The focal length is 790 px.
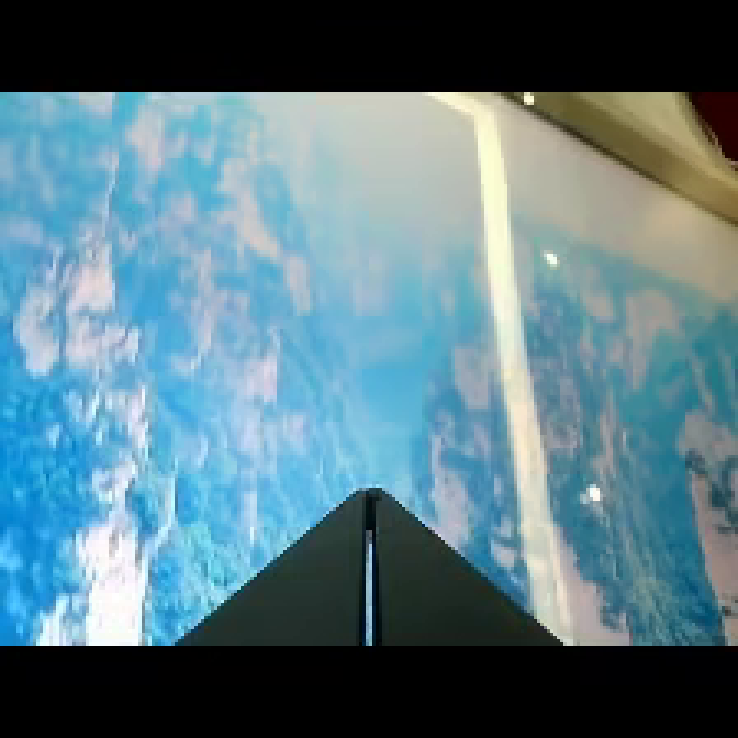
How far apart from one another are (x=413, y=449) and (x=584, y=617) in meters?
0.168

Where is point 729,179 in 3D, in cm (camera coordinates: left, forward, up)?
(-53.5, 109.8, 28.1)

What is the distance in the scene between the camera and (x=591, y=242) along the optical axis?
84.9cm

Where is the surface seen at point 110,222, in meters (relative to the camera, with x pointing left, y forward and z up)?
(0.150, 0.510, 0.103)

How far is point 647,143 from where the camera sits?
39.67 inches

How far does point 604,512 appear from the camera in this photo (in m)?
0.627

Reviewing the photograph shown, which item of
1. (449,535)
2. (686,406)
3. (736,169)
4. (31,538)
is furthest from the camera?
(736,169)

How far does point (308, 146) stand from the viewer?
26.18 inches

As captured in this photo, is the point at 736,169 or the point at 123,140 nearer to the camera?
the point at 123,140

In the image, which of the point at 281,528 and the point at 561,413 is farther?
the point at 561,413

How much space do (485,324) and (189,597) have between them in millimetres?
368

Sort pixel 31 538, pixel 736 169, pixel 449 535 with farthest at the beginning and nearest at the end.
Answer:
pixel 736 169
pixel 449 535
pixel 31 538

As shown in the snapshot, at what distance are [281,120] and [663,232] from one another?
0.529 m

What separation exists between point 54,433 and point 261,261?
210 mm

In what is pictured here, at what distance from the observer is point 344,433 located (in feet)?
1.737

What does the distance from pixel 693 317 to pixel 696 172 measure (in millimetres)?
278

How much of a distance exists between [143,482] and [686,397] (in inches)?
22.58

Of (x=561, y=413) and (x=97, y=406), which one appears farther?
(x=561, y=413)

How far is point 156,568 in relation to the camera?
0.413 m

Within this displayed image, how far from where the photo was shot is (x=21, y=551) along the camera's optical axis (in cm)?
38.0

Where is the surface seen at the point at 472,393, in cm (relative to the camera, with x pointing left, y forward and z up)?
(-10.1, 61.9, -0.9)

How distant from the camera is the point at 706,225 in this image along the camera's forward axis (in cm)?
103.3

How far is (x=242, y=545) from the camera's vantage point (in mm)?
447
